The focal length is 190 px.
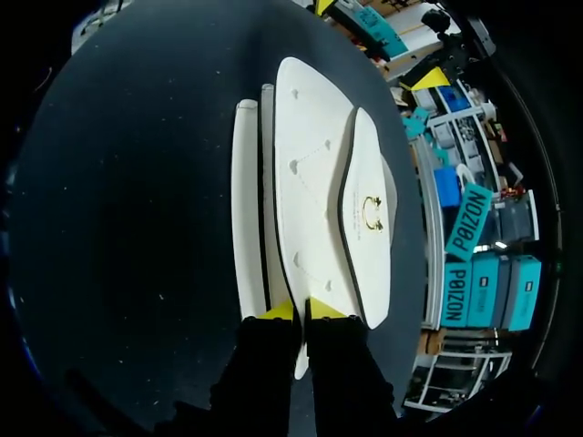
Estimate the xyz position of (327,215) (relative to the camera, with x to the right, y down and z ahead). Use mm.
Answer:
(17, -7, 123)

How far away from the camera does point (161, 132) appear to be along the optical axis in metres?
0.096

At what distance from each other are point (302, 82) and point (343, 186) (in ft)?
0.257

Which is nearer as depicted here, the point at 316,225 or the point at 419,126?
the point at 316,225

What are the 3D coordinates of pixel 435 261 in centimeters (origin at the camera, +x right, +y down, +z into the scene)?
(63.8, 16.9, 74.7)

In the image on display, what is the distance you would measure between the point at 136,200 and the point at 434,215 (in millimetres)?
992

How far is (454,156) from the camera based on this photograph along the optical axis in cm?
181.6

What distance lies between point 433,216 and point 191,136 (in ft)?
3.132

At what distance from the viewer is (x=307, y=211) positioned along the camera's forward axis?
0.109 metres

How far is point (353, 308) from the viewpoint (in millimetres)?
141

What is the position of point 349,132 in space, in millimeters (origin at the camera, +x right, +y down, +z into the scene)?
(40, -78, 143)

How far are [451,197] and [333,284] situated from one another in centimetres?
90.4

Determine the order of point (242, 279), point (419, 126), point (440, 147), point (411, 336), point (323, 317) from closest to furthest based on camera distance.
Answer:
point (323, 317) → point (242, 279) → point (411, 336) → point (419, 126) → point (440, 147)

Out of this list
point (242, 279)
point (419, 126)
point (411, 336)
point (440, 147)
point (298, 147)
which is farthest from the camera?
point (440, 147)

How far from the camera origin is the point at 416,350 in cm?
39.8

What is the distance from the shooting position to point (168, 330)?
0.087 metres

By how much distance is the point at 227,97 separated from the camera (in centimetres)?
12.9

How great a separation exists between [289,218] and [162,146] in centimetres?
10.0

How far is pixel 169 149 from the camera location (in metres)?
0.100

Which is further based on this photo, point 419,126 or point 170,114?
point 419,126

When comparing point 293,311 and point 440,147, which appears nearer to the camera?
point 293,311

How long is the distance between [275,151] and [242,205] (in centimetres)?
5.3

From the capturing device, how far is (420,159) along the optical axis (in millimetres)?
795
